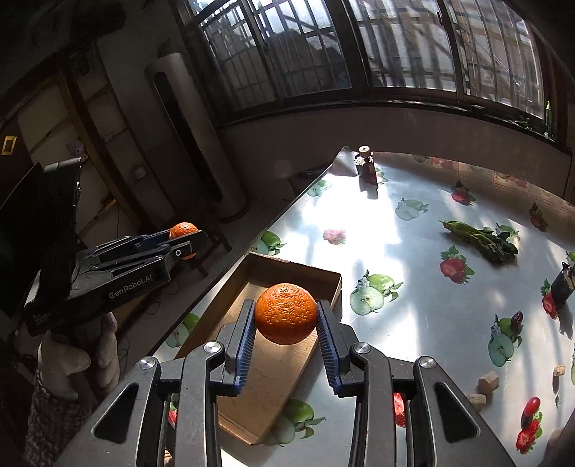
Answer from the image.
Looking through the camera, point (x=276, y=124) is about 145.6cm away.
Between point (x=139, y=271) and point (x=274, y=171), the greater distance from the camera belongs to point (x=274, y=171).
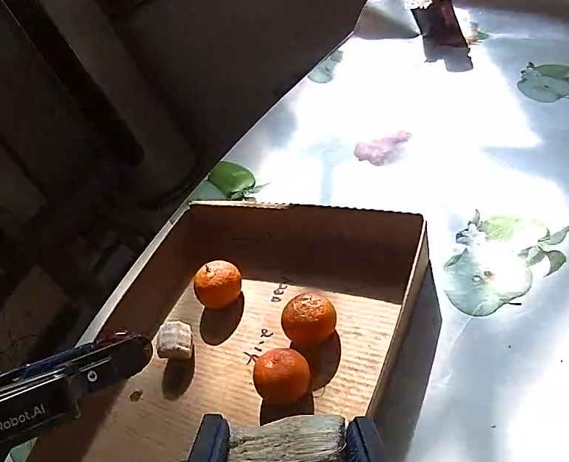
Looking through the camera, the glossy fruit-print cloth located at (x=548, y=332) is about 22.0cm away.
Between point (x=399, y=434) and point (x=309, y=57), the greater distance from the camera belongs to point (x=309, y=57).
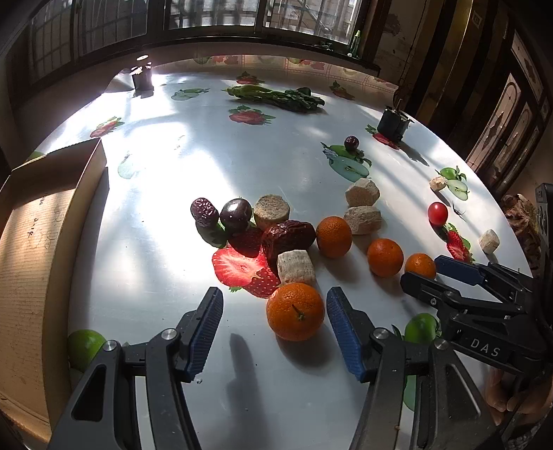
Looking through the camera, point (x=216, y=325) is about 9.8cm away.
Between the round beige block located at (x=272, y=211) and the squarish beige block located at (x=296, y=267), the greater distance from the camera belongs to the round beige block.
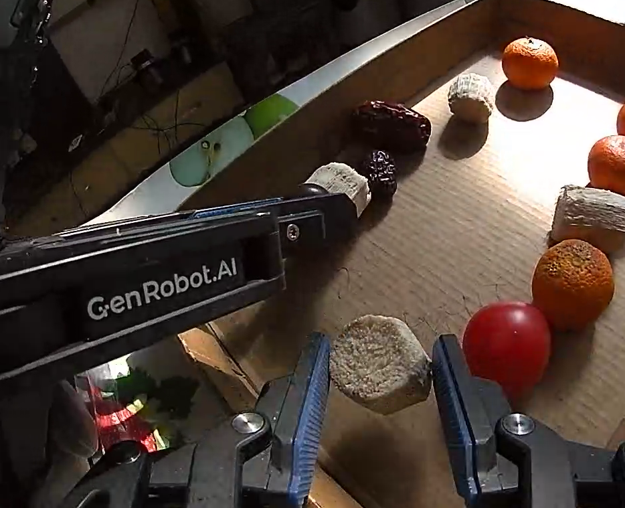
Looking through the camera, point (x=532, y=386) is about 12.4cm away.
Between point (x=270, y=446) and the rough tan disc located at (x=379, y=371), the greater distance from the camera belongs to the rough tan disc located at (x=379, y=371).
